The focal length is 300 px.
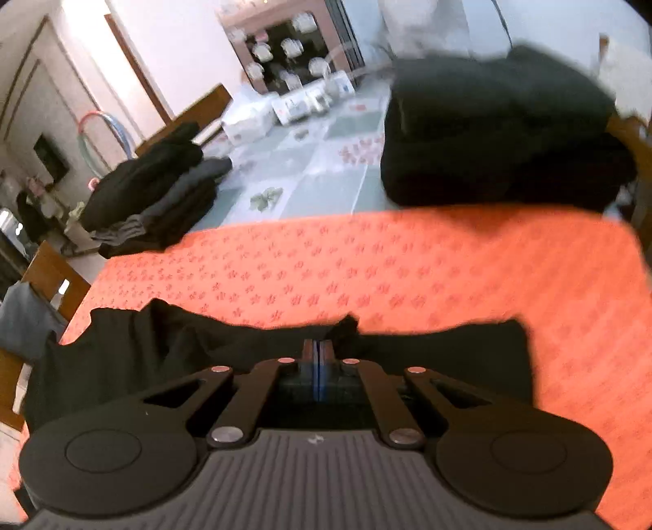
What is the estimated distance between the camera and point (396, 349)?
195 millimetres

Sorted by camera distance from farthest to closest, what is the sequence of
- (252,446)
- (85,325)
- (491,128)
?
(85,325) → (491,128) → (252,446)

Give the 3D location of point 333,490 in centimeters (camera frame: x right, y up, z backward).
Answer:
(0.3, -3.5, -4.0)

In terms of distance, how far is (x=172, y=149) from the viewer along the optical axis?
414 millimetres

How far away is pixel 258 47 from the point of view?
0.60 metres

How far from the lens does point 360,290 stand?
0.25m

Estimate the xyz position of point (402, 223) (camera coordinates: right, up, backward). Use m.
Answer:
(0.083, 0.050, -0.286)

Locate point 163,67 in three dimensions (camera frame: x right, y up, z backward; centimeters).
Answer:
(-60.9, 81.6, -87.9)

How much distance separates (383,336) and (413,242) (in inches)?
4.03

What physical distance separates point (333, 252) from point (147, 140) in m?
0.67

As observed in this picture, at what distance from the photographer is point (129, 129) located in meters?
2.17

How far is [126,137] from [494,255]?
300.8cm

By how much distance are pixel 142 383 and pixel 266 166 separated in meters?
0.39

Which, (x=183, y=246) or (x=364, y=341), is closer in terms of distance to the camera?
(x=364, y=341)

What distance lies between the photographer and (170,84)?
940 mm

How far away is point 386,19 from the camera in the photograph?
401mm

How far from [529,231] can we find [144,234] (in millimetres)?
489

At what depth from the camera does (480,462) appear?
0.04 meters

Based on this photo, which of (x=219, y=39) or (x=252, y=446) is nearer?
(x=252, y=446)

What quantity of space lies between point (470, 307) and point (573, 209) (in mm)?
155

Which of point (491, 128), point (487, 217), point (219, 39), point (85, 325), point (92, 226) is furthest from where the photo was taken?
point (219, 39)

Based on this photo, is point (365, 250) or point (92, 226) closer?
point (365, 250)

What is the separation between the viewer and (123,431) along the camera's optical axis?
0.05 m
